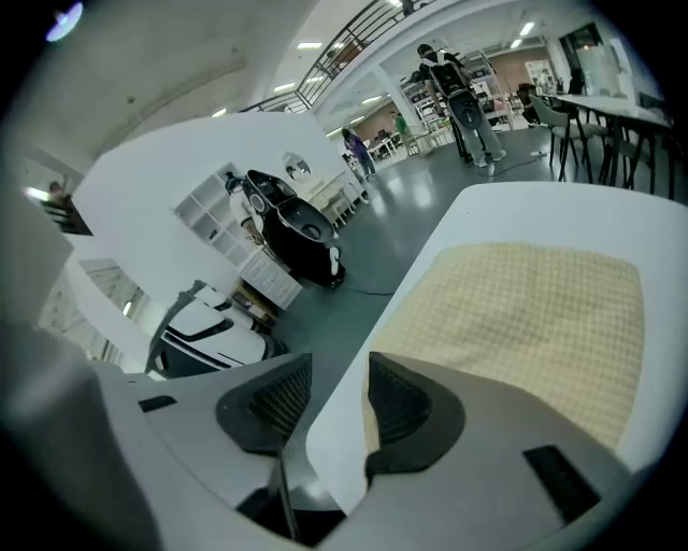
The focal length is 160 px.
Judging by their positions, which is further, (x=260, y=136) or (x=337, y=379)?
(x=260, y=136)

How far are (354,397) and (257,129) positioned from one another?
333.1 centimetres

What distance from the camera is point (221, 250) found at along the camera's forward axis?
190.4 cm

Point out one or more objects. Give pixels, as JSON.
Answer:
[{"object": "checked fabric", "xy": [526, 313]}]

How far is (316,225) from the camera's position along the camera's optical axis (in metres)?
1.29

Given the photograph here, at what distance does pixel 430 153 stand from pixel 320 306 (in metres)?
4.26

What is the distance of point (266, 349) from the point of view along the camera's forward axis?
139.2 cm

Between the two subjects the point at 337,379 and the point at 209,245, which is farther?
the point at 209,245

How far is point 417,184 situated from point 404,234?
1338mm

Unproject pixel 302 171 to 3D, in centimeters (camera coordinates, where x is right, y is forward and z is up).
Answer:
(-65.5, 251.3, 172.2)

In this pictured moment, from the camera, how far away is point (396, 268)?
1.44m

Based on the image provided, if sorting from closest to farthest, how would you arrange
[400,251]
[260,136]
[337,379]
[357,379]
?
[357,379]
[337,379]
[400,251]
[260,136]

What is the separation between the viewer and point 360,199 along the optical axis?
3260mm

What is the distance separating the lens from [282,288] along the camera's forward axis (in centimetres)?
206.4

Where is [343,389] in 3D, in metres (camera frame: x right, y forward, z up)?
(0.004, 0.198, -0.163)

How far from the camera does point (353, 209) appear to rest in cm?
315.6

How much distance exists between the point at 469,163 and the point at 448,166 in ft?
1.20

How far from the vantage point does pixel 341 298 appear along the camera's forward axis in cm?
162.4
